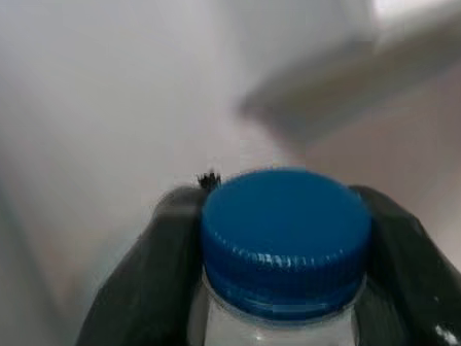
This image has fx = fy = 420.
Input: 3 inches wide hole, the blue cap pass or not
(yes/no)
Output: yes
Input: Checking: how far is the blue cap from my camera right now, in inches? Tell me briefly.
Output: 2.7 inches or so.
